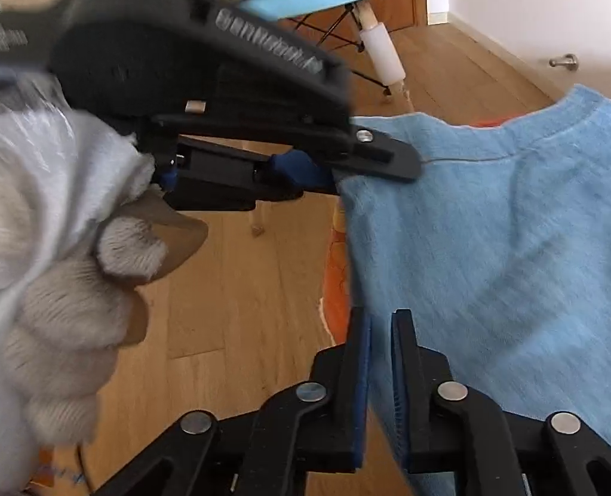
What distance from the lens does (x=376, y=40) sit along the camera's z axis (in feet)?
1.722

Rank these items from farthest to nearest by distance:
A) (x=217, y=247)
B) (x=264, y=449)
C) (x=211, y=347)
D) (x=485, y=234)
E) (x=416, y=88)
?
(x=416, y=88)
(x=217, y=247)
(x=211, y=347)
(x=485, y=234)
(x=264, y=449)

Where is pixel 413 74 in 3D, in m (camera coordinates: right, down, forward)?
(0.319, -0.539, 1.016)

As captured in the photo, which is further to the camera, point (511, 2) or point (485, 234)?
point (511, 2)

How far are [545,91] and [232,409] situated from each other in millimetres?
1098

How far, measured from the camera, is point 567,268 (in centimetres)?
13.0

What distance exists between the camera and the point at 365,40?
532 millimetres

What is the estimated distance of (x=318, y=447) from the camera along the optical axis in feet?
0.211

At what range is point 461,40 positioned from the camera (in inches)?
43.15

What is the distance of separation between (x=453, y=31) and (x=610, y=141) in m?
1.306

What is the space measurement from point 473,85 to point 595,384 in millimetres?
1031

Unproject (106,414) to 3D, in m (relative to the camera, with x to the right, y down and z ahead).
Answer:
(-0.412, 0.328, 0.604)

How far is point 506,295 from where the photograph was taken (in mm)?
133

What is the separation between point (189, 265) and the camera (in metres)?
0.748

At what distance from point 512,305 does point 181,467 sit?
0.428 ft

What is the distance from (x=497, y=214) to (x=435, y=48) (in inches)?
47.97

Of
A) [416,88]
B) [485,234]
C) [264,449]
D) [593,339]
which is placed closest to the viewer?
[264,449]

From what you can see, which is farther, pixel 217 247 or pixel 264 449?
pixel 217 247

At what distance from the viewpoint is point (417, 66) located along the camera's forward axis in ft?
3.411

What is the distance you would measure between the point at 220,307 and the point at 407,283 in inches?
22.43

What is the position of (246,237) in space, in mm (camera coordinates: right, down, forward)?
(-120, -21, 747)

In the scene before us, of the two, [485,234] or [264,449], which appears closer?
[264,449]

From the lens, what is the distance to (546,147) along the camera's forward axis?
170mm
